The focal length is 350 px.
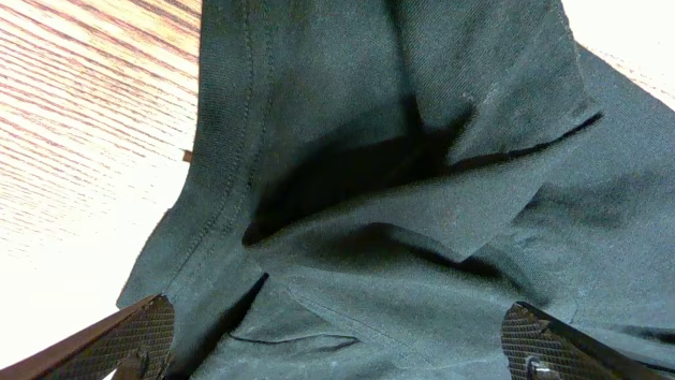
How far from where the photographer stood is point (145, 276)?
0.18 meters

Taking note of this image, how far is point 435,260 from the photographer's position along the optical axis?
0.548ft

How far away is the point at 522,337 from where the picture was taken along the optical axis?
0.280 ft

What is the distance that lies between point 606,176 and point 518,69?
76 mm

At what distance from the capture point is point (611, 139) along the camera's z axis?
14.9 cm

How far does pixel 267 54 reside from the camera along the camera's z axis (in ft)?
0.42

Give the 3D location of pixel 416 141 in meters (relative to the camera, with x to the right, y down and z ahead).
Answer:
(0.033, -0.020, 0.145)

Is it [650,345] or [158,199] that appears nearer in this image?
[158,199]

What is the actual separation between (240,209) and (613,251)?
184 mm

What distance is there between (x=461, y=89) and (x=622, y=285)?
0.493 feet

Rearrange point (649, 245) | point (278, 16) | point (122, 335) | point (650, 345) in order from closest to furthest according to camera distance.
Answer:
point (122, 335), point (278, 16), point (649, 245), point (650, 345)

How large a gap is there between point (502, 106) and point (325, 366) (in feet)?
0.59

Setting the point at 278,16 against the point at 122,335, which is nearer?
the point at 122,335

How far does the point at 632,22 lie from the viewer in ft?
0.43

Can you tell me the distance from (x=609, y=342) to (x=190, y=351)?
0.26 meters

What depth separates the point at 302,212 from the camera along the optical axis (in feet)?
0.52

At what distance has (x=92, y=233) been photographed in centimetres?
16.6

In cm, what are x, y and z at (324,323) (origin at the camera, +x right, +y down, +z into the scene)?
(-0.7, 7.3, 19.0)

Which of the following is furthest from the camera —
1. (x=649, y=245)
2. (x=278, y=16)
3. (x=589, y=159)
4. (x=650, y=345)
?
(x=650, y=345)

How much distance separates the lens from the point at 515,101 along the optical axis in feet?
0.44

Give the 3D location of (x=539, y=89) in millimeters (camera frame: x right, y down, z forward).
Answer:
(78, -39, 132)

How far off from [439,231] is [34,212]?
0.18 meters

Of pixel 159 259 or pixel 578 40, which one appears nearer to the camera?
pixel 578 40
